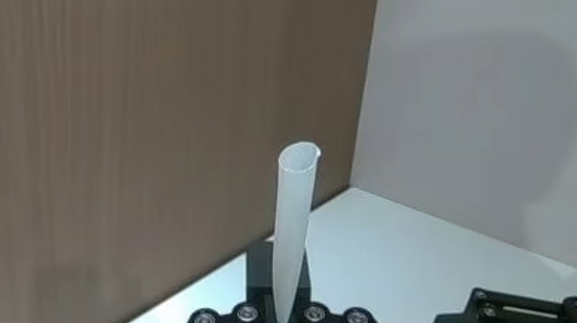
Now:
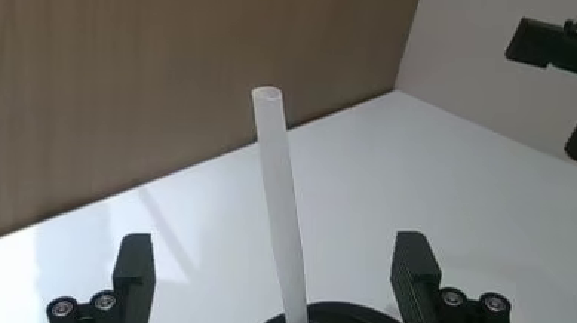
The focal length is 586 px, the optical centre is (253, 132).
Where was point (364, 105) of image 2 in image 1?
[323, 208]
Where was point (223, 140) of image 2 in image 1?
[187, 271]
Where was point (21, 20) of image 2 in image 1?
out of view
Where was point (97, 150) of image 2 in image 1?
[63, 311]
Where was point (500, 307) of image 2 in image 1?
on the gripper
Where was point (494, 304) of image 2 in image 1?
on the gripper
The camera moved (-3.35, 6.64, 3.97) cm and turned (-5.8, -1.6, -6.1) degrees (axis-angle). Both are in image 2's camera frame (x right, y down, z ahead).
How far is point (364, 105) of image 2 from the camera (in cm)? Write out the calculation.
Same point in image 1: (323, 208)
Lens distortion: small
Corrected for the turn = (323, 208) rotated by (5.8, 1.6, 6.1) degrees = (334, 156)
Disparity in y = 156 - 105 = 51 px
Pixels from centre = 156 - 132 = 24 px
Depth = (focal length * move down - pixels from centre * move ahead) / disparity = (586 * 6.64 - 24 * 3.97) / 51 = (3891.04 - 95.28) / 51 = 3795.76 / 51 = 74.4 cm
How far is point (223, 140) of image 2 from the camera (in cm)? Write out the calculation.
Same point in image 1: (187, 271)
Lens distortion: small
Corrected for the turn = (187, 271) rotated by (5.8, 1.6, 6.1) degrees = (194, 203)
Disparity in y = 203 - 140 = 63 px
Pixels from centre = 203 - 132 = 71 px
Depth = (focal length * move down - pixels from centre * move ahead) / disparity = (586 * 6.64 - 71 * 3.97) / 63 = (3891.04 - 281.87) / 63 = 3609.17 / 63 = 57.3 cm
